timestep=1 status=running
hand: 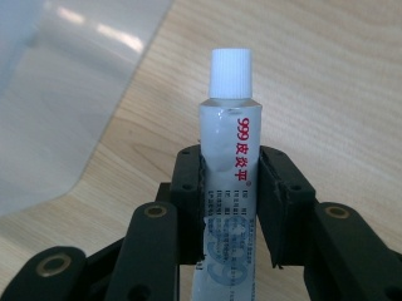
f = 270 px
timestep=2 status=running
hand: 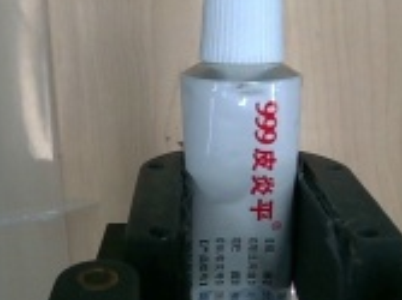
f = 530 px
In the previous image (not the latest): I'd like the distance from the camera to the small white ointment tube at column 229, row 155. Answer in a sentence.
The small white ointment tube at column 229, row 155 appears at a camera distance of 0.090 metres.
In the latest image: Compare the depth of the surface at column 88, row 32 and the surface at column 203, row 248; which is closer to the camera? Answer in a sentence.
Comparing the surface at column 88, row 32 with the surface at column 203, row 248, the nearer to the camera is the surface at column 203, row 248.
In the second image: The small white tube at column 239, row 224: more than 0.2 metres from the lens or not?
no
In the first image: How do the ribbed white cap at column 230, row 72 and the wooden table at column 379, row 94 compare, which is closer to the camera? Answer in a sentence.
When the ribbed white cap at column 230, row 72 and the wooden table at column 379, row 94 are compared by distance to the camera, the closer is the ribbed white cap.
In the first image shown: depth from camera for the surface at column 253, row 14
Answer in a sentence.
The z-distance from the camera to the surface at column 253, row 14 is 0.164 metres.
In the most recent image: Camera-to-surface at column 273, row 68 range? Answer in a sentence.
The distance from the camera to the surface at column 273, row 68 comes out to 0.093 metres.
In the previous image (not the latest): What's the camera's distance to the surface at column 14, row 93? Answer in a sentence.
The surface at column 14, row 93 has a depth from the camera of 0.180 metres.
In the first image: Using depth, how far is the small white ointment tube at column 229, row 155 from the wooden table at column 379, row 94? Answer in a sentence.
The distance from the small white ointment tube at column 229, row 155 to the wooden table at column 379, row 94 is 0.123 metres.
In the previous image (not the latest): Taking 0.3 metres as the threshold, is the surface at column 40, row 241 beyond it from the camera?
no
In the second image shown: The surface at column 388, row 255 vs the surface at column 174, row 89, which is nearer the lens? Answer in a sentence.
Comparing the surface at column 388, row 255 with the surface at column 174, row 89, the nearer to the camera is the surface at column 388, row 255.
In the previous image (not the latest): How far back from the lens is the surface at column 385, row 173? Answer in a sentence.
Along the camera's viewing axis, the surface at column 385, row 173 is 0.159 metres out.
